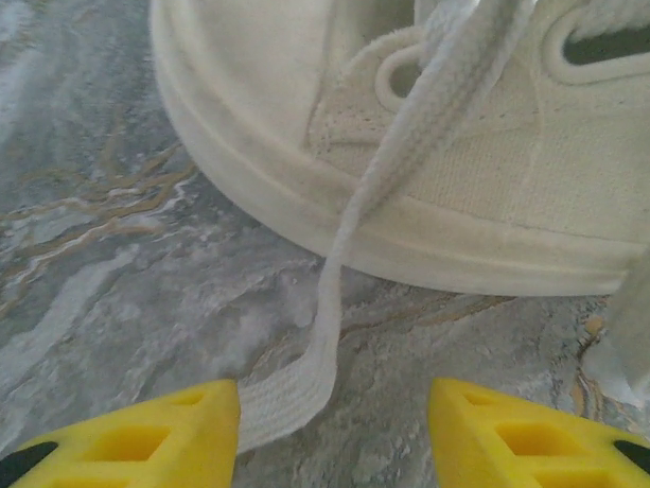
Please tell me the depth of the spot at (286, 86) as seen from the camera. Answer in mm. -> That's 87 mm.
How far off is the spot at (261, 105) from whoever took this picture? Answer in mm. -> Somewhere near 89 mm.
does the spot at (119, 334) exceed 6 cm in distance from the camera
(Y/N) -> Y
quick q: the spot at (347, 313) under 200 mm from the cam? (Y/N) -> Y
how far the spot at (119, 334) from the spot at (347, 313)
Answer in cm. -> Straight line: 7.2 cm.
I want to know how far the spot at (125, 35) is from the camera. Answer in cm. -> Around 14.9 cm.
